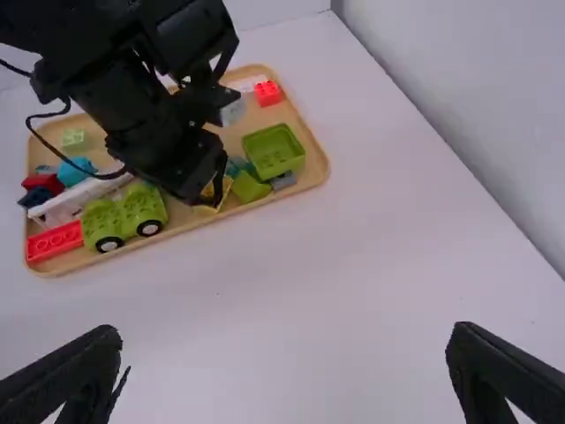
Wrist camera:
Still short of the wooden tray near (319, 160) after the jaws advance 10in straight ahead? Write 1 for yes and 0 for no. 1
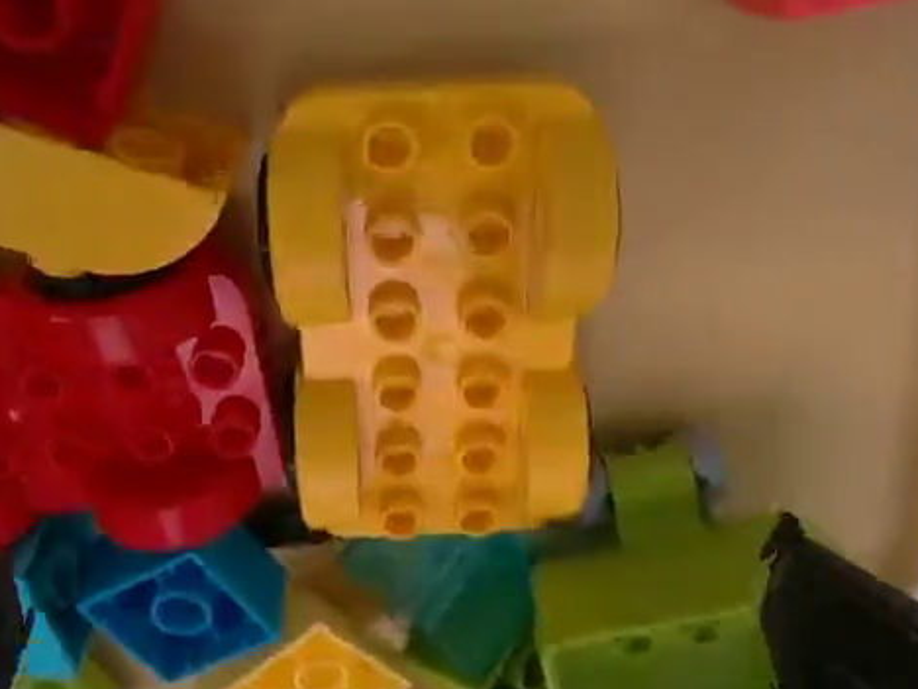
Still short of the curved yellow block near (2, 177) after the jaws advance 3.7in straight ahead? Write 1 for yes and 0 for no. 0
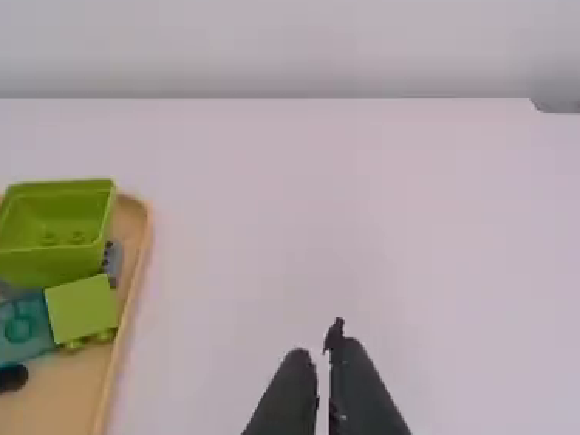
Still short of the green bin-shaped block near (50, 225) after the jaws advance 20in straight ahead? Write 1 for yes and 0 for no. 0
